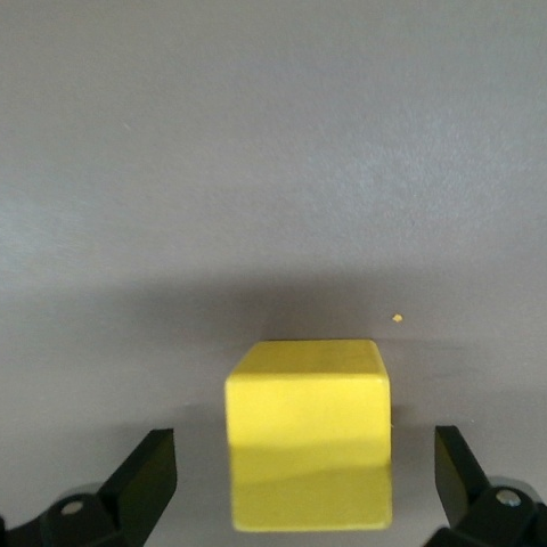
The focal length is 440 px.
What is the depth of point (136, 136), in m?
0.17
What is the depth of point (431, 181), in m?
0.17
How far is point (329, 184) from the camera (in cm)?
16.6
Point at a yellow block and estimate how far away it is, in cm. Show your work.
Pixel: (307, 401)
Edges: (229, 437), (390, 434)
Size in the image = √((390 − 229)² + (437 − 434)²) = 161 px
Actual size ≈ 4.8 cm
Distance from the camera = focal length × actual size ÷ size in the image = 440 × 4.8 ÷ 161 = 13.1 cm
